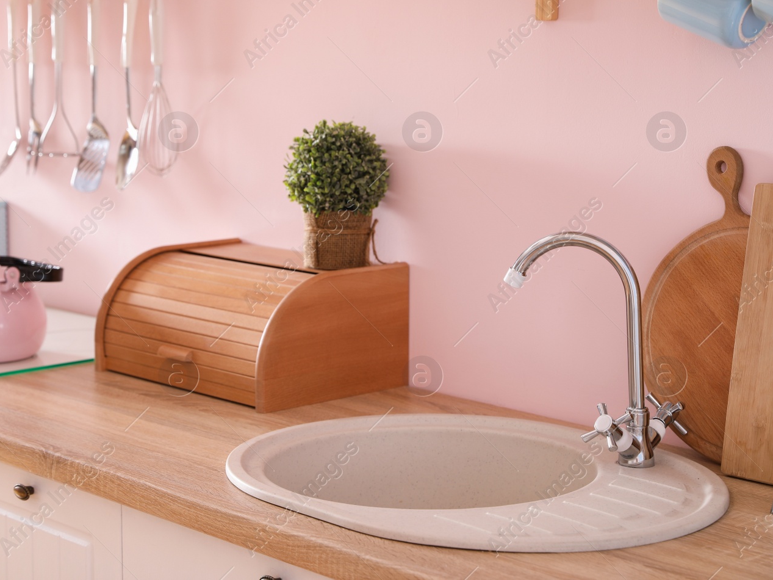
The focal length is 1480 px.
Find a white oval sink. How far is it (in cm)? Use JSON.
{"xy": [476, 485], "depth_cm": 179.9}
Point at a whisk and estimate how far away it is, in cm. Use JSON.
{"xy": [157, 99], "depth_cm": 222.1}
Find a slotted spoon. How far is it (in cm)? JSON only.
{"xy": [94, 126], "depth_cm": 229.6}
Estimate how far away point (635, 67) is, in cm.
175.1
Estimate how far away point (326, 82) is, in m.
2.025
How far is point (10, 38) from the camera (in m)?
2.420
